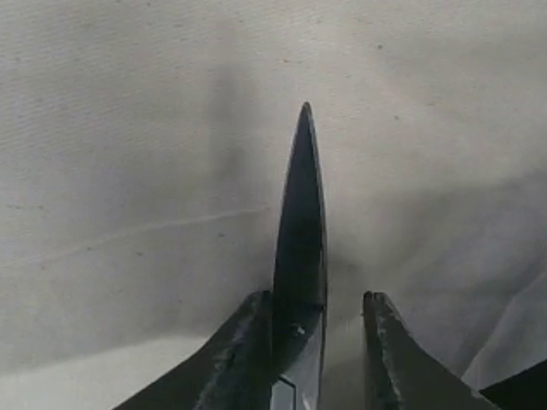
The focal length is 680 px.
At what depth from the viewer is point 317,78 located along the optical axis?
12.0cm

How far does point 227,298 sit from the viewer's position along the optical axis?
14.6cm

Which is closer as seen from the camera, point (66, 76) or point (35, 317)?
point (66, 76)

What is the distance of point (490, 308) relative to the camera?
0.557 ft

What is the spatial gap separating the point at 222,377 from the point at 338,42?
0.06m

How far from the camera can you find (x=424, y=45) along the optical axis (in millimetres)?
121

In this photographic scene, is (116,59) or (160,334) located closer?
(116,59)

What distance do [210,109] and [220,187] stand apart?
17 millimetres

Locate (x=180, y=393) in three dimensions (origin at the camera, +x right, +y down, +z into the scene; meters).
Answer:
(-0.012, 0.025, 0.092)

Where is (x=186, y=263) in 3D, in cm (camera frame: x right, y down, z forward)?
(-1.7, 1.2, 13.8)

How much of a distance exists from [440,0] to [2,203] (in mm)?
83

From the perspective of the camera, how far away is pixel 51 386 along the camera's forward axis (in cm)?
14.9

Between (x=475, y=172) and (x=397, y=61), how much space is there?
3.4 centimetres

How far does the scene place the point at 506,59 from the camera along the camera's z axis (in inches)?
4.96

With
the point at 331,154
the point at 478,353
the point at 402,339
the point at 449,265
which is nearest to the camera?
the point at 402,339

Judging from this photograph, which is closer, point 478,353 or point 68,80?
point 68,80

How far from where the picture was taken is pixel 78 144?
0.12m

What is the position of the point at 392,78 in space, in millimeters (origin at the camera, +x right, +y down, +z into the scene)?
(22, -23, 123)

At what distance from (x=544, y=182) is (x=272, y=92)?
0.07 m

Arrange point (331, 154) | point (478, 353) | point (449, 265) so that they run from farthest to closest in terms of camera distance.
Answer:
point (478, 353) → point (449, 265) → point (331, 154)

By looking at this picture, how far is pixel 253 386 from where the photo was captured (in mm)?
115

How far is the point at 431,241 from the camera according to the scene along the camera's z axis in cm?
15.0

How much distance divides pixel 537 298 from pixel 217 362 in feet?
0.34
